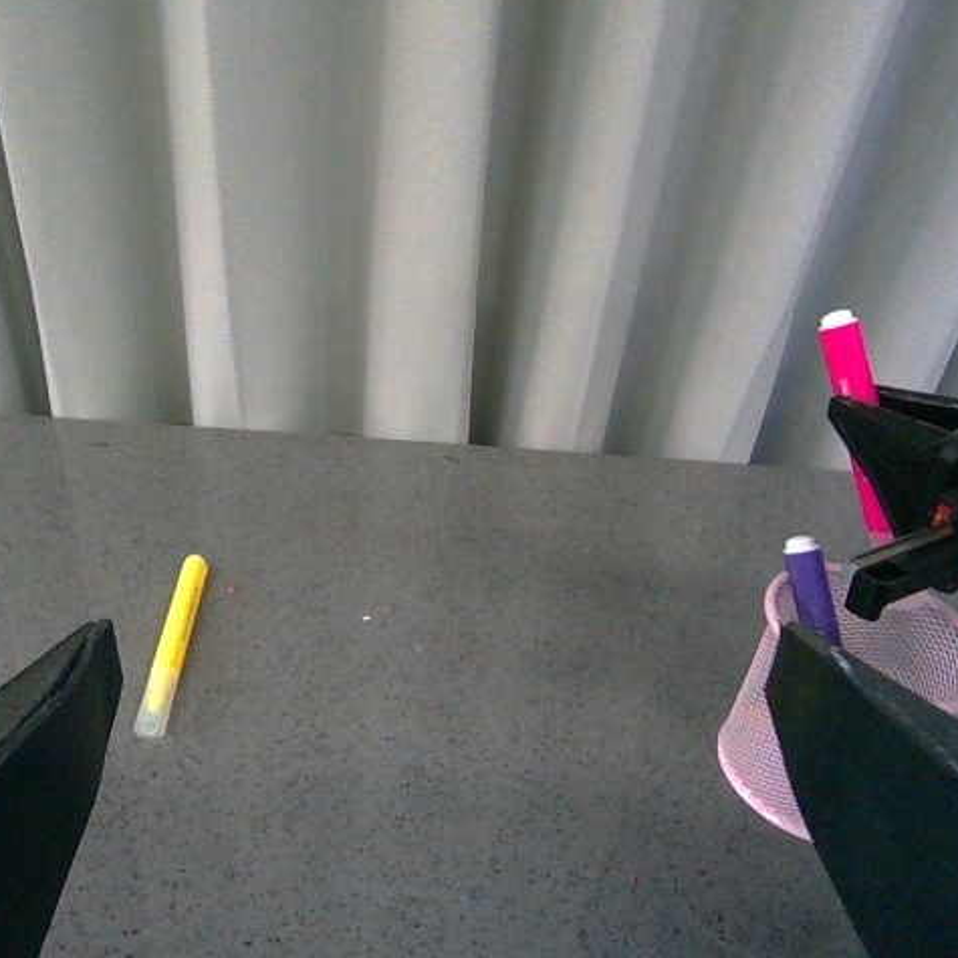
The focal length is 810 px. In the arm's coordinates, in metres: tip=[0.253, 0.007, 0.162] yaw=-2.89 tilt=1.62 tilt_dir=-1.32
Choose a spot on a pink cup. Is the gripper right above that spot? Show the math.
Pink cup: pixel (930, 666)
Where the gripper would land: below the image
Gap right in the image ≈ 0.249 m
Gap up in the image ≈ 0.197 m
Image right, in the arm's axes = (cos(yaw), sin(yaw)) = (cos(-2.89), sin(-2.89)) = (-0.969, -0.249)
Image up, in the arm's axes = (-sin(yaw), cos(yaw)) = (0.249, -0.969)
Move = gap right · image right + gap up · image up = 0.249 · (-0.969, -0.249) + 0.197 · (0.249, -0.969) = (-0.192, -0.253) m
New position = tip + move = (0.253, 0.007) + (-0.192, -0.253) = (0.061, -0.246) m
Distance to move = √((-0.192)² + (-0.253)²) = 0.318 m
Lined up (within 0.02 m)? 0.318 ≥ 0.02, so no
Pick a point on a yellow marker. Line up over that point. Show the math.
Yellow marker: pixel (174, 642)
Where the gripper would land: below the image
Gap right in the image ≈ -0.105 m
Gap up in the image ≈ 0.275 m
Image right, in the arm's axes = (cos(yaw), sin(yaw)) = (cos(-2.89), sin(-2.89)) = (-0.969, -0.249)
Image up, in the arm's axes = (-sin(yaw), cos(yaw)) = (0.249, -0.969)
Move = gap right · image right + gap up · image up = -0.105 · (-0.969, -0.249) + 0.275 · (0.249, -0.969) = (0.170, -0.240) m
New position = tip + move = (0.253, 0.007) + (0.170, -0.240) = (0.423, -0.233) m
Distance to move = √(0.170² + (-0.240)²) = 0.294 m
Lined up to begin with (within 0.02 m)? 0.294 ≥ 0.02, so no
